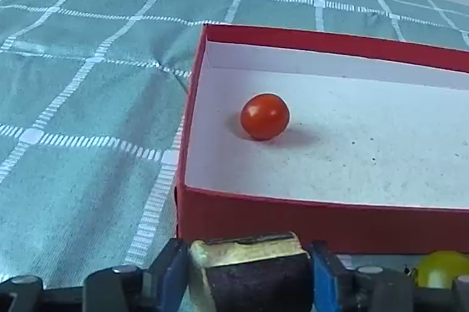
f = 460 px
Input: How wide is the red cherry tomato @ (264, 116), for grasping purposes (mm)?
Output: 28
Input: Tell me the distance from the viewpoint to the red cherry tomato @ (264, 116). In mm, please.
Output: 265
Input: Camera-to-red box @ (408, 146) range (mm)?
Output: 286
